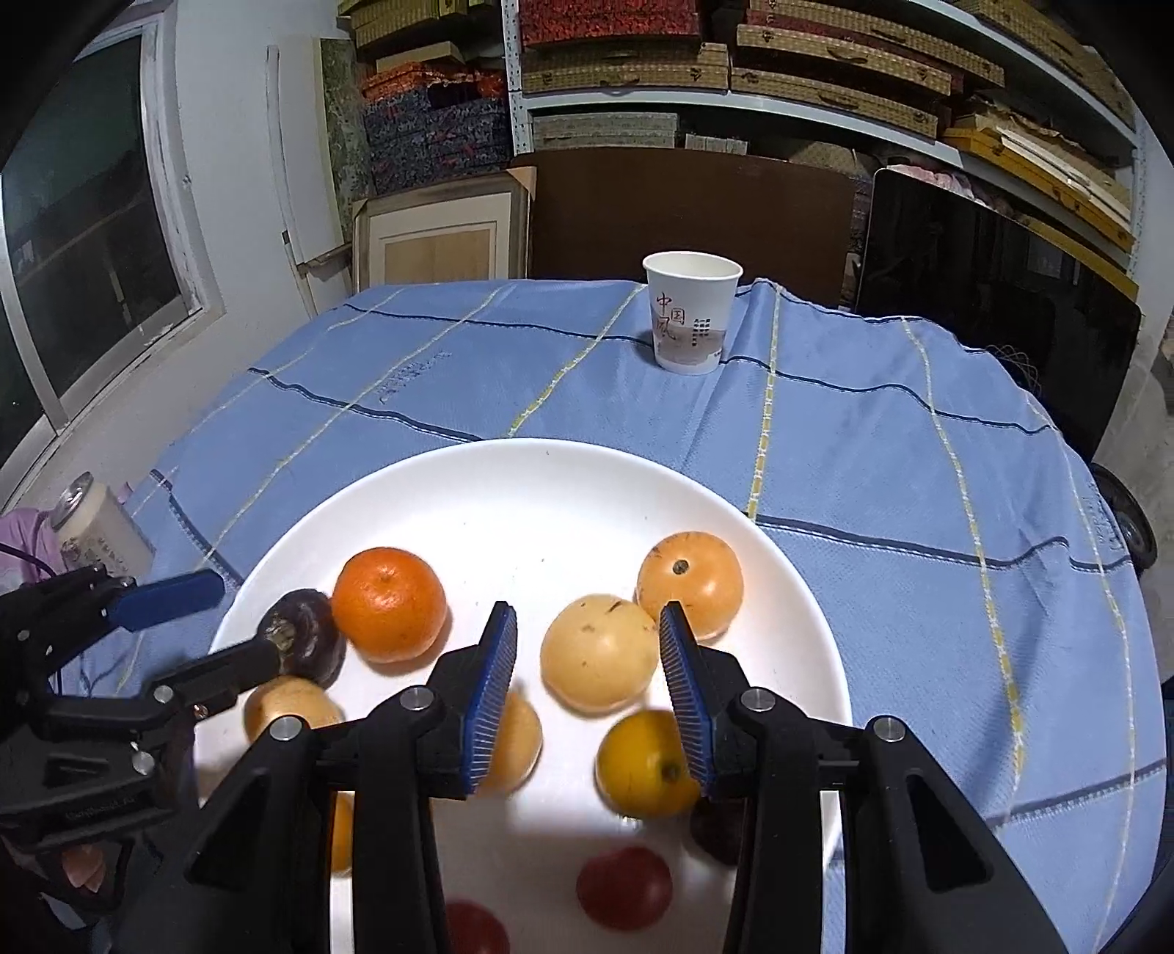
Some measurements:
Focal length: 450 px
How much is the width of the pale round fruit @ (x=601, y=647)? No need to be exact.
0.04 m.
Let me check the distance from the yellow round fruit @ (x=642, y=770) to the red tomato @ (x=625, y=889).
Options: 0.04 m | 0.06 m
0.04 m
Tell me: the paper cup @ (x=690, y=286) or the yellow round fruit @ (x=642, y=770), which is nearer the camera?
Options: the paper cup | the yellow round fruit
the yellow round fruit
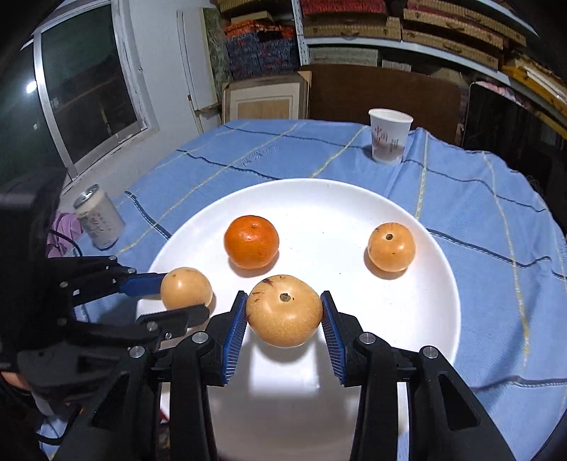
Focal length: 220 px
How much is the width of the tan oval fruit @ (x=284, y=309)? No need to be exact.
0.04 m.
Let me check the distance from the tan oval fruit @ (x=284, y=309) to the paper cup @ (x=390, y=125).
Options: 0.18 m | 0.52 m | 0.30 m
0.30 m
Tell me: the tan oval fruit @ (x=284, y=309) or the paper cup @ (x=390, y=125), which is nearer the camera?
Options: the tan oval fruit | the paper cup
the tan oval fruit
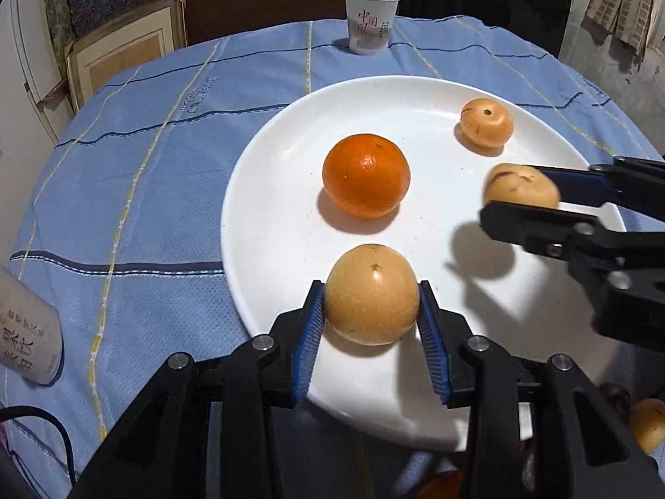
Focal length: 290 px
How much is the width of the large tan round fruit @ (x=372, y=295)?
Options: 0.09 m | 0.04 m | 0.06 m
0.04 m
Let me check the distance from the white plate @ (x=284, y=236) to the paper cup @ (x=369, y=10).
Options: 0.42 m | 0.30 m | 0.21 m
0.30 m
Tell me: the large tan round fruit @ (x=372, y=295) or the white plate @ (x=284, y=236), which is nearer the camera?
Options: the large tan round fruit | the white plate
the large tan round fruit
